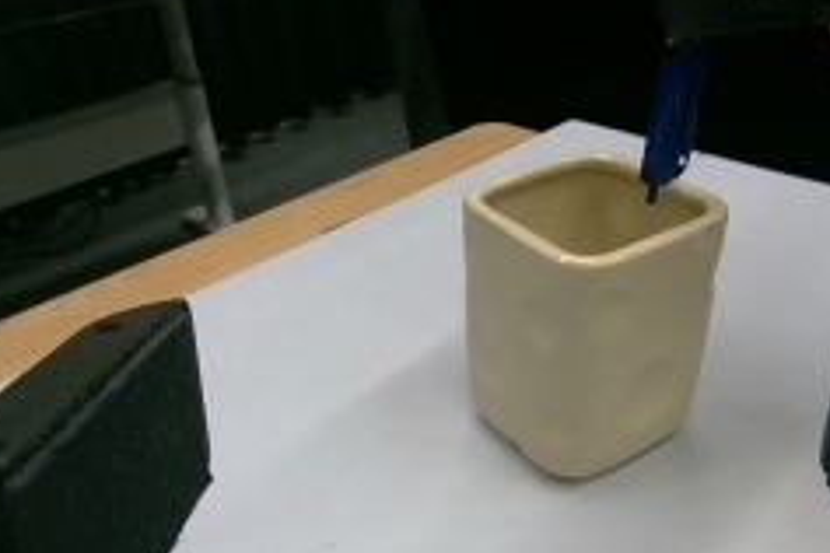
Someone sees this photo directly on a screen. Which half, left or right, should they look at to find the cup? right
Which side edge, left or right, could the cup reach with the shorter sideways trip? right
